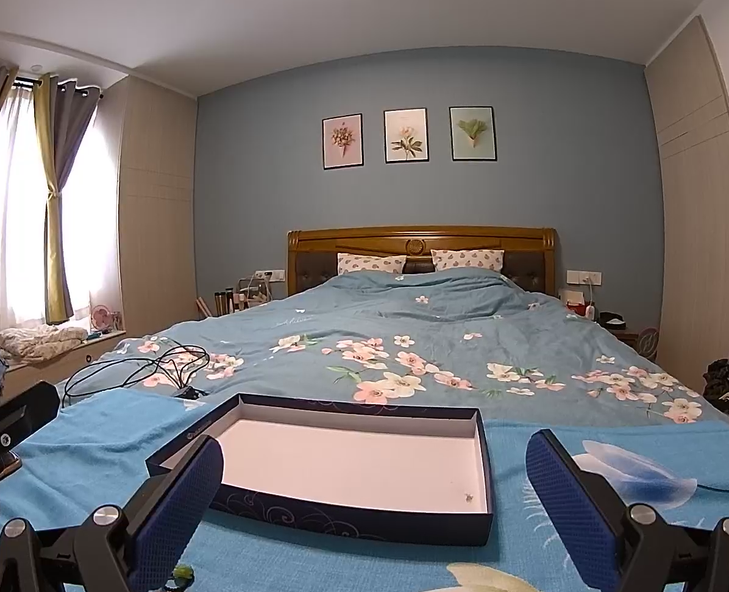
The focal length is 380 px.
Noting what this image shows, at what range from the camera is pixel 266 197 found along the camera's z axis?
8.832 feet

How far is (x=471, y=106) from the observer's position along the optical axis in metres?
2.222

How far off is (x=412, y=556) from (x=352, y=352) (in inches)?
25.32

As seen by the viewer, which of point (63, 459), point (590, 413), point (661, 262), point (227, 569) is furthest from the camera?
point (661, 262)

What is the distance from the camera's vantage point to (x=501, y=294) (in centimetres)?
183.1

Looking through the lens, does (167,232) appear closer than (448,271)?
No

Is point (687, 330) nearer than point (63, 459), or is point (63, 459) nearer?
point (63, 459)

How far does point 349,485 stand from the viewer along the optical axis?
300 millimetres

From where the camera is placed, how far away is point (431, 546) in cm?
21.8

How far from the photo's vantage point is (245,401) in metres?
0.442

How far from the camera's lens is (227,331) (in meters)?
1.303

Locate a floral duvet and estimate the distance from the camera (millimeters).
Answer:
(432, 339), 1097 millimeters

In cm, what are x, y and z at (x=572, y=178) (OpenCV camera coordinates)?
(134.1, -80.2, 209.8)

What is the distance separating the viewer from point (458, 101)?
2.241 meters

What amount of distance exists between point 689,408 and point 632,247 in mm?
1968

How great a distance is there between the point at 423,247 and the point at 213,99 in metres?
2.228

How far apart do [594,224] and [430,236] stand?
1.114 meters

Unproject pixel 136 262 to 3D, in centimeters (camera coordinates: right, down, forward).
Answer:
(-162.0, -27.6, 231.5)
